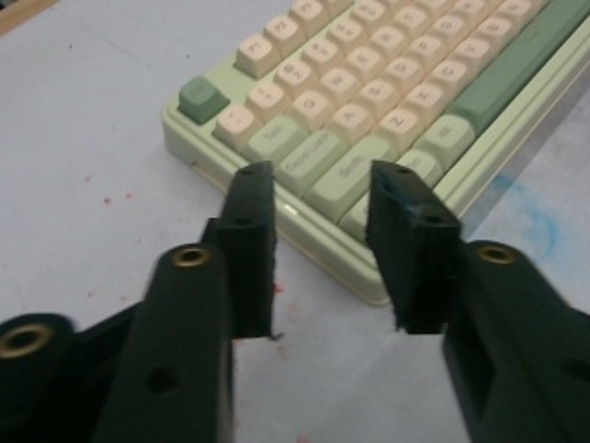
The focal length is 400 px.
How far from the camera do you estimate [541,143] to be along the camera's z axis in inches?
7.31

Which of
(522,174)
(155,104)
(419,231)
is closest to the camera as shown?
(419,231)

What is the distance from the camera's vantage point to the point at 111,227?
0.204 m

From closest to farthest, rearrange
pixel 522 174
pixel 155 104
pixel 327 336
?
pixel 327 336, pixel 522 174, pixel 155 104

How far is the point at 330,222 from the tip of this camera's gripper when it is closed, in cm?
5.0

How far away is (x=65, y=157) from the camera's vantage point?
239mm

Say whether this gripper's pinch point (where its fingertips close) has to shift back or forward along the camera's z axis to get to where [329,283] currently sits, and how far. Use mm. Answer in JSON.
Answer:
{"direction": "forward", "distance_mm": 60}

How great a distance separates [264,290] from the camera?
8.5 centimetres

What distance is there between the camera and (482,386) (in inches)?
2.73

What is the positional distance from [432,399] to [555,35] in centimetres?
17.2

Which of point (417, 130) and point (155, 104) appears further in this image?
point (155, 104)

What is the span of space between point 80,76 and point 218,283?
0.903 ft

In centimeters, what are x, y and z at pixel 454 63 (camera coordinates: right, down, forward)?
(7.3, -7.2, 18.1)

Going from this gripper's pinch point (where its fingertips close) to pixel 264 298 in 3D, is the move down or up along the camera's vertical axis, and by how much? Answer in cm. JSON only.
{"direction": "down", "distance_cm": 2.1}

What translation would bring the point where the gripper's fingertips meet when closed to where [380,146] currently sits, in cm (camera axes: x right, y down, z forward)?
(2.9, -2.6, 5.5)

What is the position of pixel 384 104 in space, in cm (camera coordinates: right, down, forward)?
(4.0, -5.2, 17.6)

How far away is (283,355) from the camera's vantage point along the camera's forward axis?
155 millimetres

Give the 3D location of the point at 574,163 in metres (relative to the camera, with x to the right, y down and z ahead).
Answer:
(0.126, -0.026, 0.177)

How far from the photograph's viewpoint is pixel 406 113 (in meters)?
0.170

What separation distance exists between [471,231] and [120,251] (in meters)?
0.162

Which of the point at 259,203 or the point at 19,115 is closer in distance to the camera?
the point at 259,203

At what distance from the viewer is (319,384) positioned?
0.147m

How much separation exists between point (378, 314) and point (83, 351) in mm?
115

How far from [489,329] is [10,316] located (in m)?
0.205

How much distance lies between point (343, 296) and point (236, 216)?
91mm

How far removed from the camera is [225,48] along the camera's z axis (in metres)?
0.269

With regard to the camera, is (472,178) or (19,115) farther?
(19,115)
